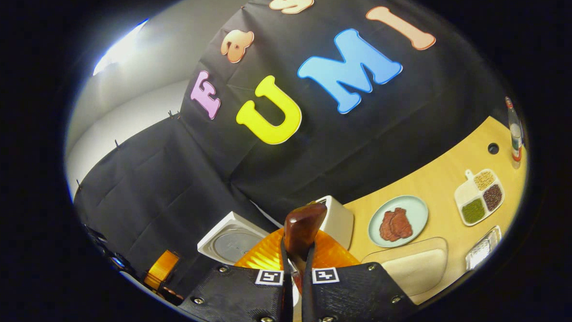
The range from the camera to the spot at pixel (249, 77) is 0.62 meters.
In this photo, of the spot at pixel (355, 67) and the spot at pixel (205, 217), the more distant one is the spot at pixel (205, 217).
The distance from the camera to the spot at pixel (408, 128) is 0.44 meters.
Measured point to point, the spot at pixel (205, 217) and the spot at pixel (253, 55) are 1.22 meters apart.
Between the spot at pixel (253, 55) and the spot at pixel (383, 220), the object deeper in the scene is the spot at pixel (253, 55).
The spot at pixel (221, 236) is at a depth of 0.39 meters.
